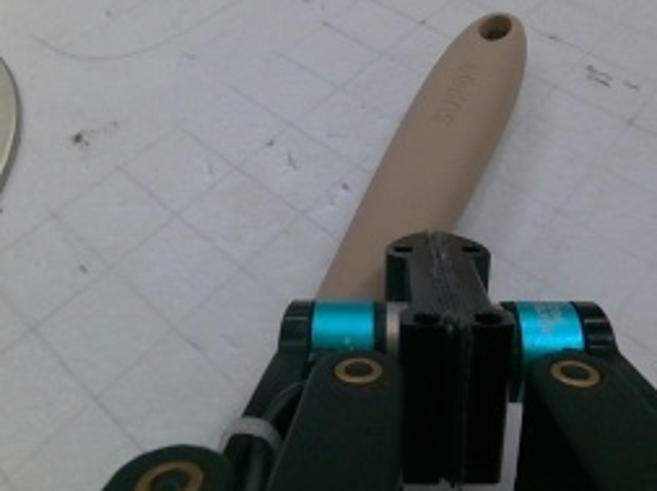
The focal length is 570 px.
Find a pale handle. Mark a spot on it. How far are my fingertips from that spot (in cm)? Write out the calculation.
Where the fingertips would meet: at (424, 291), depth ≈ 11.4 cm
Pale handle: at (440, 151), depth ≈ 12.2 cm
Forward = object depth - fingertip depth = 12.2 - 11.4 = 0.8 cm
Right of the fingertips ≈ 0.4 cm
Down from the fingertips ≈ -3.0 cm
Straight-line distance = sqrt(forward^2 + right^2 + down^2) = sqrt(0.8^2 + 0.4^2 + (-3.0)^2) = 3.1 cm
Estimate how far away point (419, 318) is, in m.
0.08
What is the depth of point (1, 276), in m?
0.13
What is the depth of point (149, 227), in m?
0.13
